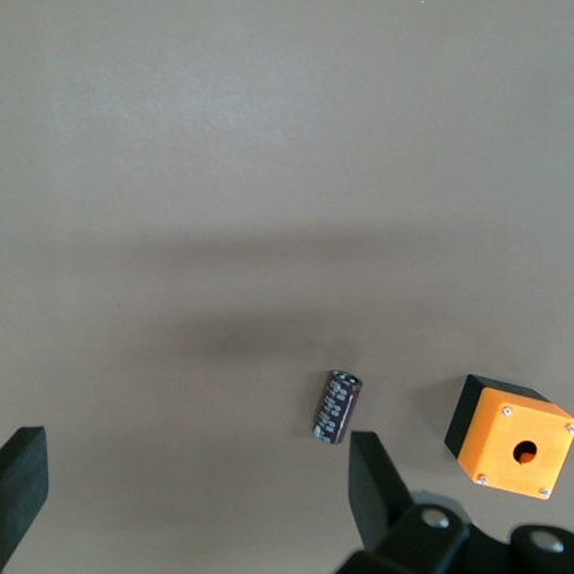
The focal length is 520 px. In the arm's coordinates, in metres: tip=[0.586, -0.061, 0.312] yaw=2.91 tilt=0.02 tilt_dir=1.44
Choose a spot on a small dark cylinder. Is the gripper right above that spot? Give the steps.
Small dark cylinder: pixel (337, 407)
Going straight down, the gripper lands at: (220, 273)
Gap right in the image ≈ 0.105 m
Gap up in the image ≈ -0.122 m
Image right, in the arm's axes = (cos(yaw), sin(yaw)) = (cos(2.91), sin(2.91)) = (-0.973, 0.230)
Image up, in the arm's axes = (-sin(yaw), cos(yaw)) = (-0.230, -0.973)
Move = gap right × image right + gap up × image up = 0.105 × (-0.973, 0.230) + (-0.122) × (-0.230, -0.973) = (-0.074, 0.143) m
Goal = tip + move = (0.586, -0.061) + (-0.074, 0.143) = (0.512, 0.082) m
Length of the move = √((-0.074)² + 0.143²) = 0.161 m
Lined up (within 0.02 m)? 0.161 ≥ 0.02, so no
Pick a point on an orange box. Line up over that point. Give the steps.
Orange box: pixel (513, 438)
Going straight down, the gripper lands at: (220, 273)
Gap right in the image ≈ 0.249 m
Gap up in the image ≈ -0.138 m
Image right, in the arm's axes = (cos(yaw), sin(yaw)) = (cos(2.91), sin(2.91)) = (-0.973, 0.230)
Image up, in the arm's axes = (-sin(yaw), cos(yaw)) = (-0.230, -0.973)
Move = gap right × image right + gap up × image up = 0.249 × (-0.973, 0.230) + (-0.138) × (-0.230, -0.973) = (-0.211, 0.192) m
Goal = tip + move = (0.586, -0.061) + (-0.211, 0.192) = (0.375, 0.131) m
Length of the move = √((-0.211)² + 0.192²) = 0.285 m
Lined up before the move (within 0.02 m)? 0.285 ≥ 0.02, so no
